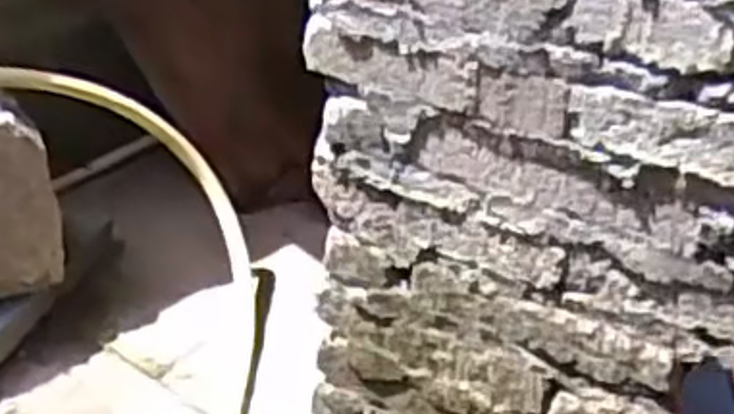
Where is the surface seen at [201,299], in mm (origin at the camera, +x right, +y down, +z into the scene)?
(-208, 116, 1394)

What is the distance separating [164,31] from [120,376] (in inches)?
20.23

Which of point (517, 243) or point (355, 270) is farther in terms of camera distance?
point (355, 270)

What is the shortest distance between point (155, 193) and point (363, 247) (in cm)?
68.4

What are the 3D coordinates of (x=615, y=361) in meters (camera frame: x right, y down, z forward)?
(0.191, 0.119, 0.872)

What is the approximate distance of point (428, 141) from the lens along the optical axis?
2.908 ft

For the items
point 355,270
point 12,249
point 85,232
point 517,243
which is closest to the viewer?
point 517,243

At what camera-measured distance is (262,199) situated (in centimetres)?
166.1

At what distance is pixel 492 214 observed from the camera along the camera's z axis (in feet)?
2.897

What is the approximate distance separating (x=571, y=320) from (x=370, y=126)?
0.724 feet

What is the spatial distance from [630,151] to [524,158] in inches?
3.33

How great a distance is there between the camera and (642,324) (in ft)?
2.785

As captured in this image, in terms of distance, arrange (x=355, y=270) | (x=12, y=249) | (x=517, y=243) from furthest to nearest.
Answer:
(x=12, y=249)
(x=355, y=270)
(x=517, y=243)

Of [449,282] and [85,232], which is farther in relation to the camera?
[85,232]

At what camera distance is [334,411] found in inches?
42.11

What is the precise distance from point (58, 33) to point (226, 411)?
2.035ft

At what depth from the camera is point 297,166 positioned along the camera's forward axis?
165.8cm

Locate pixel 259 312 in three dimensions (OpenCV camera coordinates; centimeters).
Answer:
(-13.2, 12.9, 135.9)

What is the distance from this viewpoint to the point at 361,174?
0.932 m

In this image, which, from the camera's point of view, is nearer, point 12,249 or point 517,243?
point 517,243

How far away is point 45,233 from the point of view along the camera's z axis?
1.298 meters

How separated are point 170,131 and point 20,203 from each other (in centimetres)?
20.6

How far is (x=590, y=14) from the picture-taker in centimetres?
76.5
